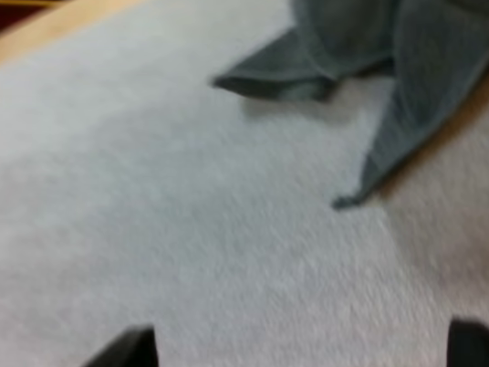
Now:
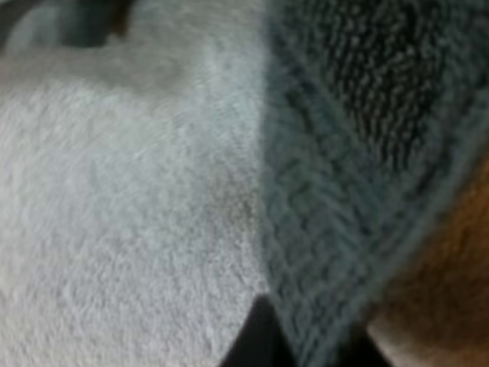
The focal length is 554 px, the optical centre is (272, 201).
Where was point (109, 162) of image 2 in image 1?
[291, 137]
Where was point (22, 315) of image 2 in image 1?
[232, 204]
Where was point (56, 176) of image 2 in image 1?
[263, 142]
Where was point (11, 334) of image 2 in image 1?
[224, 213]
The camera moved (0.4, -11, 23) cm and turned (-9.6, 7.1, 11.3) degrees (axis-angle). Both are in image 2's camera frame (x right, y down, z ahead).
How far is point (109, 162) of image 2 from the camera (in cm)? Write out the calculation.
Same point in image 1: (291, 137)
Lens distortion: small
Corrected for the turn = (291, 137) rotated by (9.6, -7.1, -11.3) degrees = (199, 44)
Shift in y = 44 - 162 = -118 px
Pixels from centre = 44 - 201 = -157 px
Depth = (focal length * move down - pixels from centre * move ahead) / shift = (554 * (-11) - (-157) * 23) / (-118) = (-6094 - (-3611)) / (-118) = -2483 / (-118) = 21.0 cm
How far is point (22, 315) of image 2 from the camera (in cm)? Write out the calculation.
Same point in image 1: (232, 204)
Lens distortion: small
Corrected for the turn = (232, 204) rotated by (9.6, -7.1, -11.3) degrees = (153, 125)
Shift in y = 125 - 315 = -190 px
Pixels from centre = 125 - 201 = -76 px
Depth = (focal length * move down - pixels from centre * move ahead) / shift = (554 * (-11) - (-76) * 23) / (-190) = (-6094 - (-1748)) / (-190) = -4346 / (-190) = 22.9 cm
